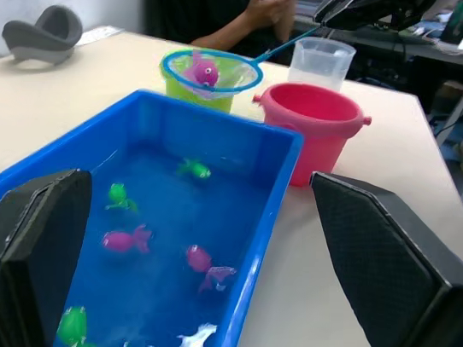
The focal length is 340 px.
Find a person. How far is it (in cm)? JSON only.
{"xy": [237, 1], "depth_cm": 98.8}
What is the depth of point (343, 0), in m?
0.260
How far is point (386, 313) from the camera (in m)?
0.064
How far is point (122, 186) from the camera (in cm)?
31.8
